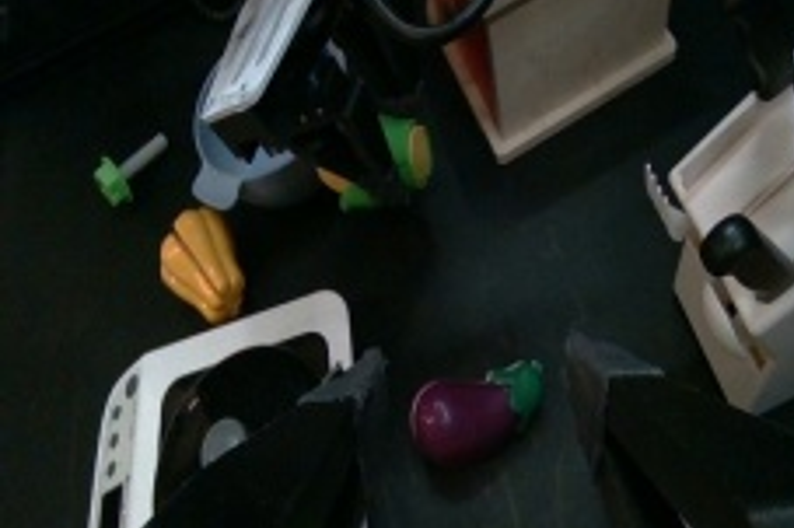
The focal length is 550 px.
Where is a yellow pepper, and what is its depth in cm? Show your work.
Location: (201, 267)
Opposite edges: (161, 279), (232, 258)
Size in pixels = sqrt((232 - 161)^2 + (279 - 258)^2) = 74 px
Physical size ≈ 5.8 cm
Distance = focal length * physical size / size in pixels = 550 * 5.8 / 74 = 43.1 cm
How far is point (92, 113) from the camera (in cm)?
57.0
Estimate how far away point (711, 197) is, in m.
0.282
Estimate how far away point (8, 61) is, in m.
0.610
